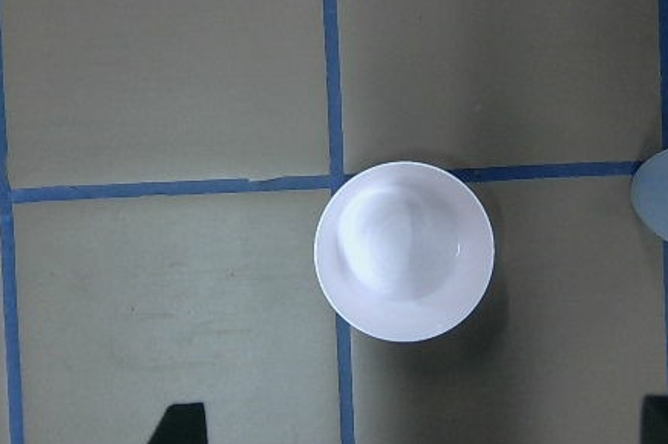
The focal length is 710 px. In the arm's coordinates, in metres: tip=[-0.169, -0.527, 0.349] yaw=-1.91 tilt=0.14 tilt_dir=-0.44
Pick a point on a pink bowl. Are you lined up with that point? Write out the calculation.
Pink bowl: pixel (403, 248)
Where the gripper would land: (379, 251)
Offset right in the picture ~ 0.018 m
Offset up in the picture ~ 0.001 m
Picture right, in the arm's axes = (cos(yaw), sin(yaw)) = (cos(-1.91), sin(-1.91)) = (-0.333, -0.943)
Picture up, in the arm's axes = (-sin(yaw), cos(yaw)) = (0.943, -0.333)
Move = offset right * picture right + offset up * picture up = 0.018 * (-0.333, -0.943) + 0.001 * (0.943, -0.333) = (-0.005, -0.017) m
New position = tip + move = (-0.169, -0.527) + (-0.005, -0.017) = (-0.174, -0.544) m
Distance to move = sqrt((-0.005)**2 + (-0.017)**2) = 0.018 m
Lined up (within 0.02 m)? 0.018 < 0.02, so yes
